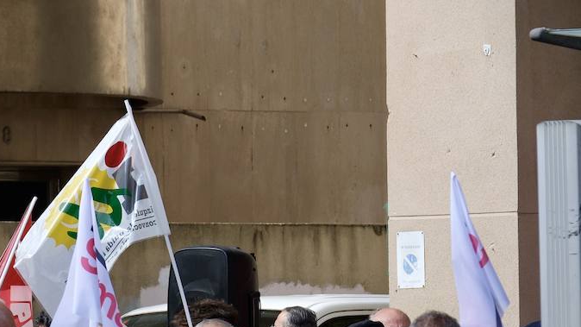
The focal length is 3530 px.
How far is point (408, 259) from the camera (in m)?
24.703
